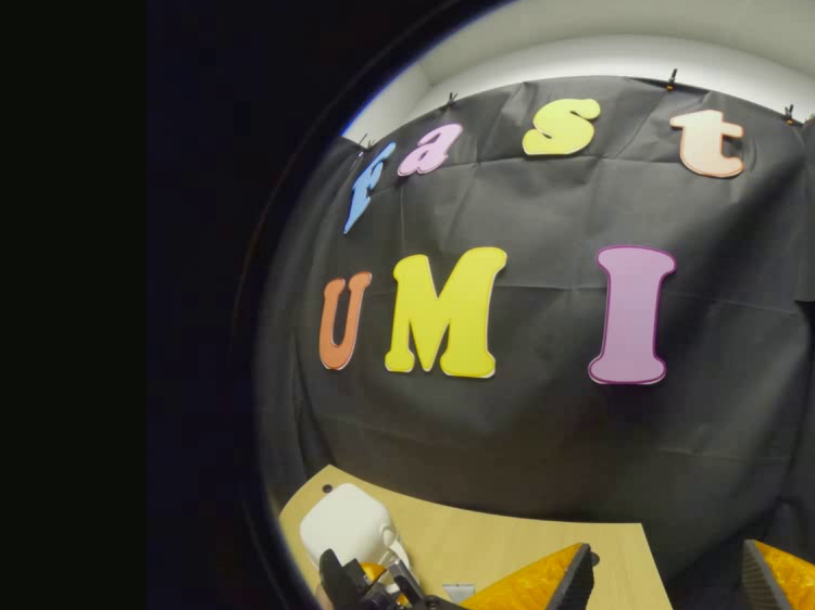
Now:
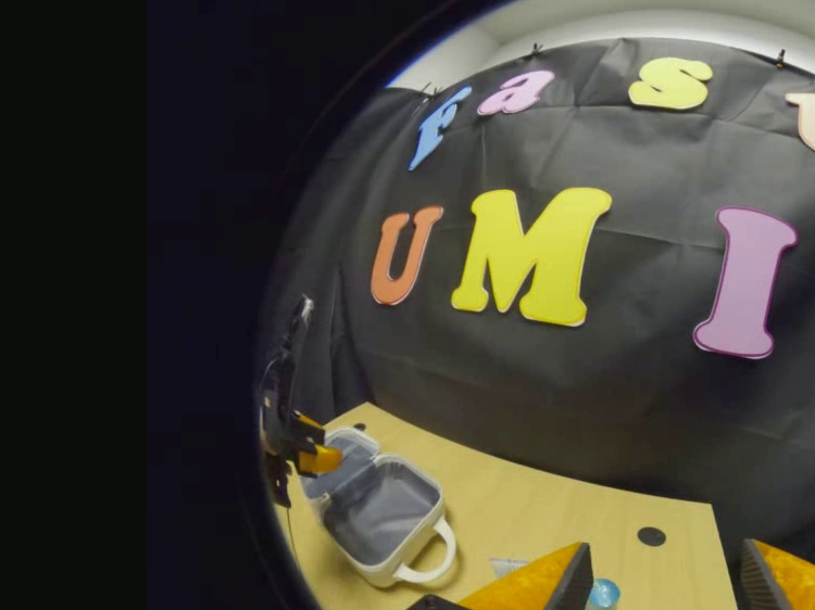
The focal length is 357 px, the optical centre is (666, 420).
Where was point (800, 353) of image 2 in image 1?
[697, 370]
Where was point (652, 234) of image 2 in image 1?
[544, 284]
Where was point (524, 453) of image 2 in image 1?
[465, 496]
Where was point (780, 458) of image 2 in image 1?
[699, 471]
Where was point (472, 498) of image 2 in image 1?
[428, 542]
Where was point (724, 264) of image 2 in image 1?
[608, 302]
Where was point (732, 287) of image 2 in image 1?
[618, 322]
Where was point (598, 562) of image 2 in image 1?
hidden
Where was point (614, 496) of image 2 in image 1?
[549, 527]
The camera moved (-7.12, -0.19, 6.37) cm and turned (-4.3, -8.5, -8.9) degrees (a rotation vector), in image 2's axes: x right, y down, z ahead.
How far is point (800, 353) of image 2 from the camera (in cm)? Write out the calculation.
In image 1: (697, 370)
Lens distortion: too large to triangulate
Depth ≈ 69.2 cm
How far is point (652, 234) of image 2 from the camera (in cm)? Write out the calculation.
In image 1: (544, 284)
Lens distortion: too large to triangulate
Depth ≈ 59.2 cm
